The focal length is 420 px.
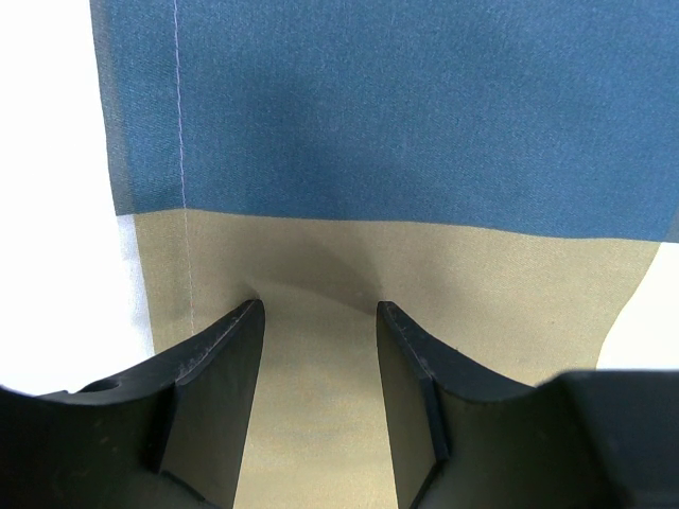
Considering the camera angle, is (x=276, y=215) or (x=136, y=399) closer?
(x=136, y=399)

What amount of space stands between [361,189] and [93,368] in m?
0.119

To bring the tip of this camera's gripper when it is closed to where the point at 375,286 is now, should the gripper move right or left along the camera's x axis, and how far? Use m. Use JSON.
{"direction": "right", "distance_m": 0.020}

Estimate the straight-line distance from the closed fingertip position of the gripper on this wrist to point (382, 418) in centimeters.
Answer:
6.5

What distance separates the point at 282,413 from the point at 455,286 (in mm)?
88

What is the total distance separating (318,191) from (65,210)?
79mm

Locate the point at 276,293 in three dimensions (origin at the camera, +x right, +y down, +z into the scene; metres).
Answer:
(-0.021, 0.011, 0.147)

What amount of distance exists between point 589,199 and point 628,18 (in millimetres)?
52

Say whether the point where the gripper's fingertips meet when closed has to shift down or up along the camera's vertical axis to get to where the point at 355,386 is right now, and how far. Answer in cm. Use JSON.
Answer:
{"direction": "down", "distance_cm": 3.4}

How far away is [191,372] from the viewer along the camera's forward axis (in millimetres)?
82

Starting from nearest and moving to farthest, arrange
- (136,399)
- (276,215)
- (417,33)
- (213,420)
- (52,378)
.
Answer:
(136,399) < (213,420) < (417,33) < (276,215) < (52,378)

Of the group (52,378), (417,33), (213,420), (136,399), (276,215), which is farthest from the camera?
(52,378)

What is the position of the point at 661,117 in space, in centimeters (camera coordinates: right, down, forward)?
(10.0, -4.4, 12.5)

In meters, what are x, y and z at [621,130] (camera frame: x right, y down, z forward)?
(0.088, -0.040, 0.127)

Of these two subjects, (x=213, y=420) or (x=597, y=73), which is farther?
(x=597, y=73)

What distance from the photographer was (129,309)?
14.4 cm

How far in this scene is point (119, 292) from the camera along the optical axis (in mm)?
141

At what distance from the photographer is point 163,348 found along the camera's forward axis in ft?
0.499

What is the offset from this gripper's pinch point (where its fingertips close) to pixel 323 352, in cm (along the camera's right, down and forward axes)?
(0.1, 1.8, 1.1)

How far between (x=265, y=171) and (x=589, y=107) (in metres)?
0.099

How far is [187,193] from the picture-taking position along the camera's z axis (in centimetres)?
12.8

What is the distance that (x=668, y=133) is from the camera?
0.420ft

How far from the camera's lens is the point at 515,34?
113mm

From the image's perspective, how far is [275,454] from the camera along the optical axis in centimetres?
18.4

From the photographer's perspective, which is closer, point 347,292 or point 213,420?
point 213,420

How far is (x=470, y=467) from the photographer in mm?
58

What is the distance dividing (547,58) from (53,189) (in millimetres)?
150
